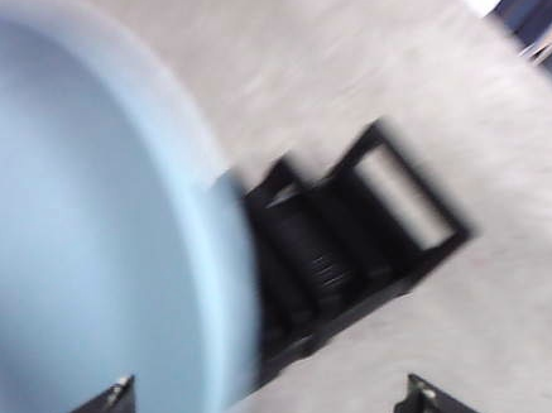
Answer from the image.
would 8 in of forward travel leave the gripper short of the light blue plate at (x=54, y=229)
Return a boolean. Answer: false
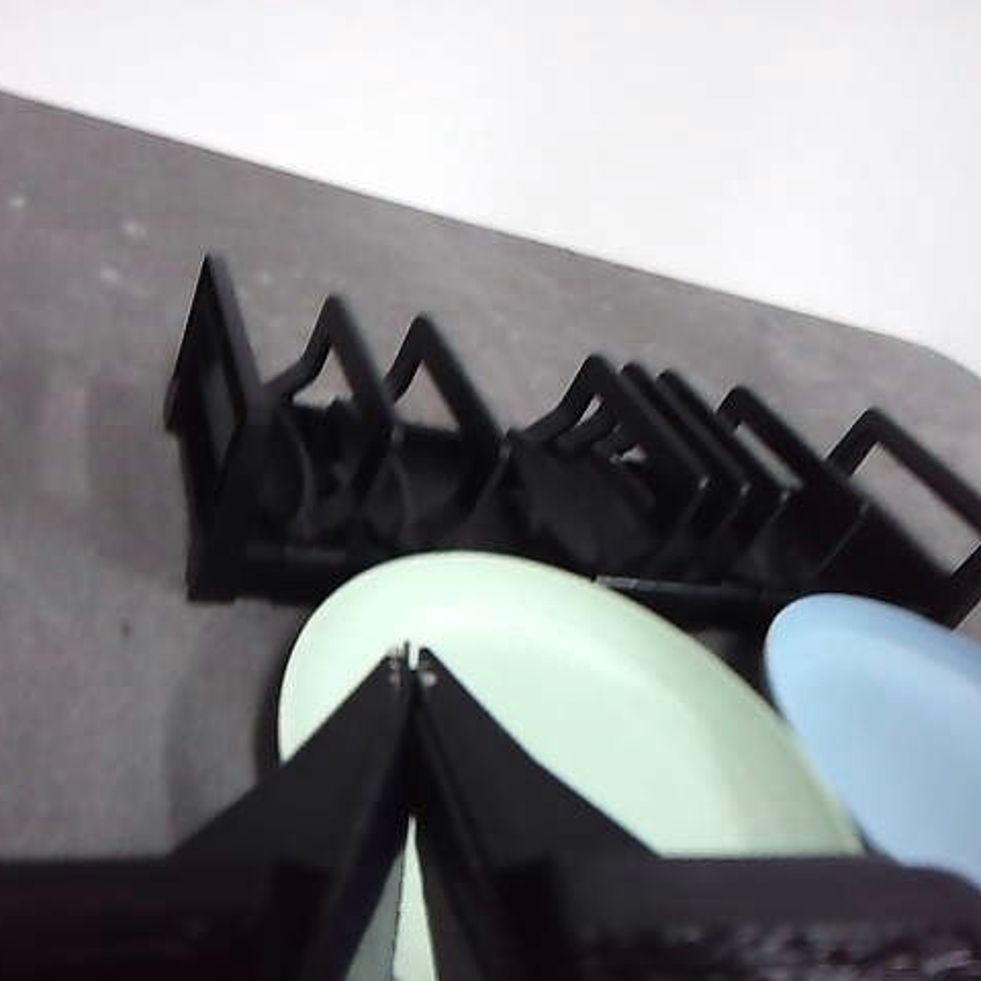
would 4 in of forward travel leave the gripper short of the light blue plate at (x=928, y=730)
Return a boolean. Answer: true
